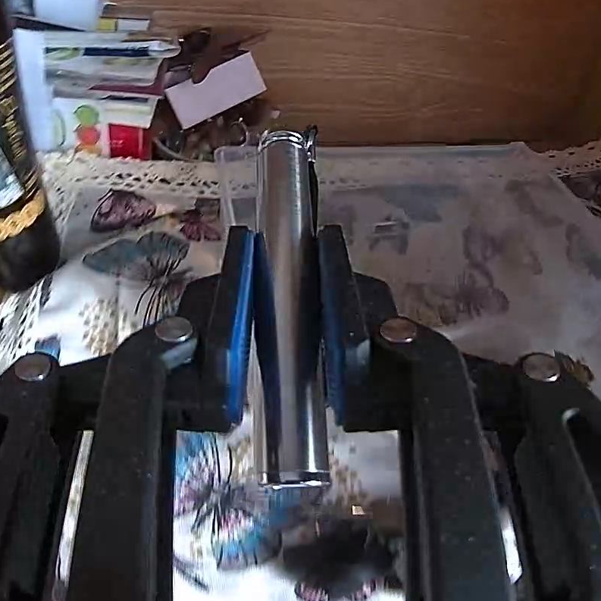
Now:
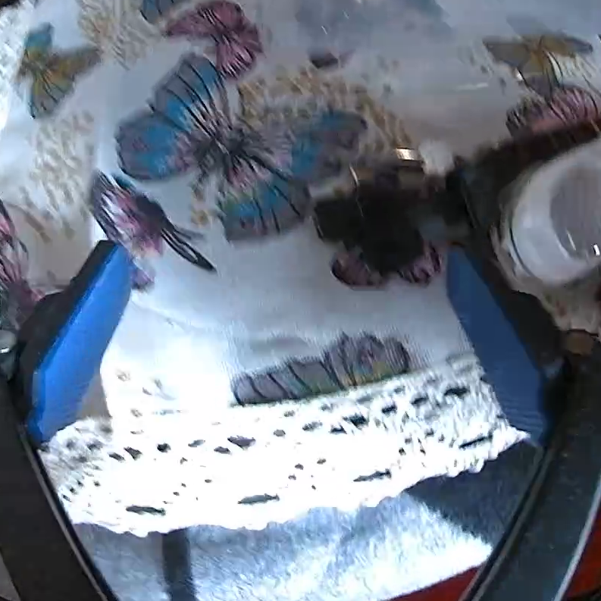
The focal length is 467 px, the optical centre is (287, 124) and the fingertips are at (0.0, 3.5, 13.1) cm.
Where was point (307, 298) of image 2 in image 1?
out of view
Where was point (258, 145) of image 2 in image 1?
[242, 497]
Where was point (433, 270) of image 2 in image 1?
[370, 592]
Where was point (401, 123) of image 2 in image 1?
[359, 479]
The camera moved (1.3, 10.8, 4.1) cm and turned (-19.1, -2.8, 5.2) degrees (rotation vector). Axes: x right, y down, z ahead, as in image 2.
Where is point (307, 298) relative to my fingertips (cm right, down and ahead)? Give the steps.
Same point in image 1: out of view, so can't triangulate
Depth ≈ 13.9 cm
Right of the camera ≈ 0.6 cm
Down from the camera ≈ 5.5 cm
Offset = (right, down, depth) - fingertips = (0.6, 5.5, 13.9) - (0.0, 3.5, 13.1) = (0.6, 2.0, 0.8) cm
Is that point where the fingertips would close? no
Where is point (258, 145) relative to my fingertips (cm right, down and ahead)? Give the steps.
Same point in image 1: (242, 497)
Lens distortion: too large to triangulate
Depth ≈ 17.9 cm
Right of the camera = (x - centre x) · depth / focal length = (258 - 287) · 17.9 / 467 = -1.1 cm
Down from the camera = (y - centre y) · depth / focal length = (145 - 124) · 17.9 / 467 = 0.8 cm
Offset = (right, down, depth) - fingertips = (-1.1, 0.8, 17.9) - (0.0, 3.5, 13.1) = (-1.1, -2.7, 4.8) cm
Is that point where the fingertips would close? no
